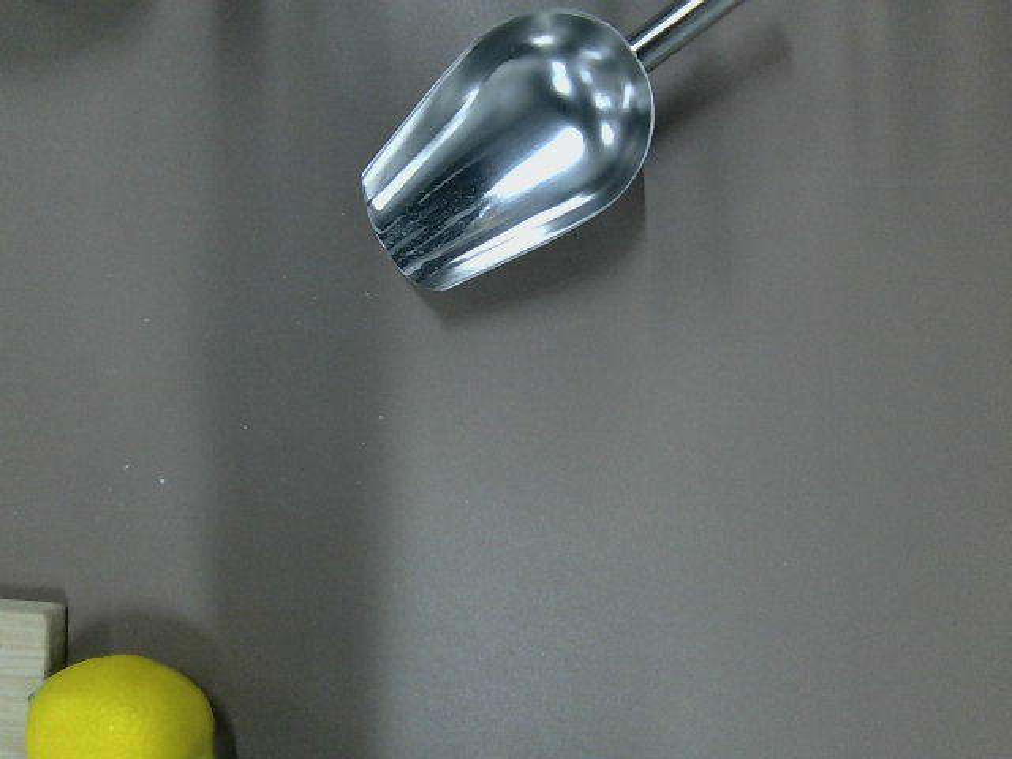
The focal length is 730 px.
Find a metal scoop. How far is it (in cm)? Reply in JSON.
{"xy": [514, 151], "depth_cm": 34.3}
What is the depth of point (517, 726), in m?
0.375
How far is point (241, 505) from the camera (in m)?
0.377
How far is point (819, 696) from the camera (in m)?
0.370
